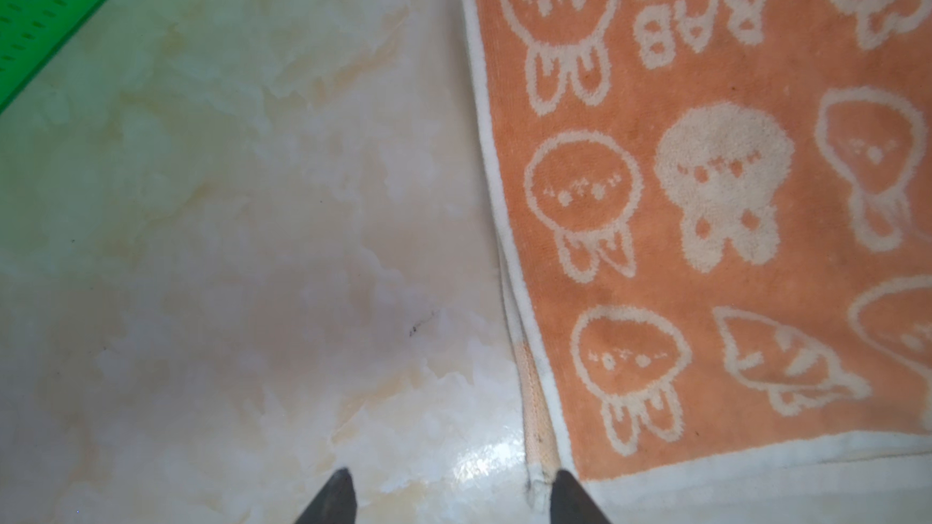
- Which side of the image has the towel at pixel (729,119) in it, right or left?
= right
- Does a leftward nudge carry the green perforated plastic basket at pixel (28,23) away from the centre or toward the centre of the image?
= away from the centre
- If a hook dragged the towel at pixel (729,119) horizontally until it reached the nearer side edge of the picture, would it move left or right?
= right
